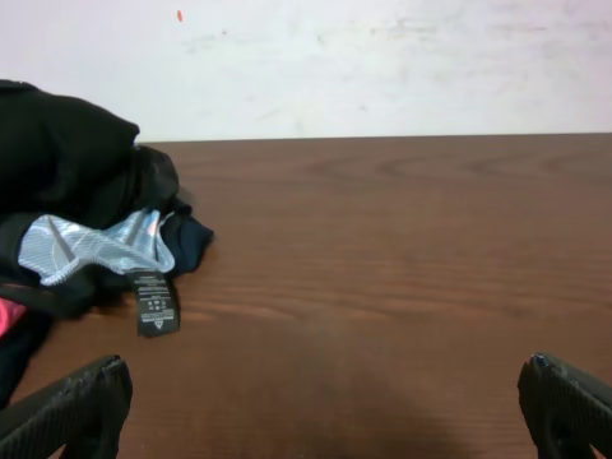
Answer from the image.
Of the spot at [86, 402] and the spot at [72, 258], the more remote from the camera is the spot at [72, 258].
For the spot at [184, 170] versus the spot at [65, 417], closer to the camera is the spot at [65, 417].
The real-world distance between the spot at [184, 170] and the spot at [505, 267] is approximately 15.5 inches.
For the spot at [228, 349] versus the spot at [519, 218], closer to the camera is the spot at [228, 349].
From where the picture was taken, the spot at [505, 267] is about 13.8 inches away.
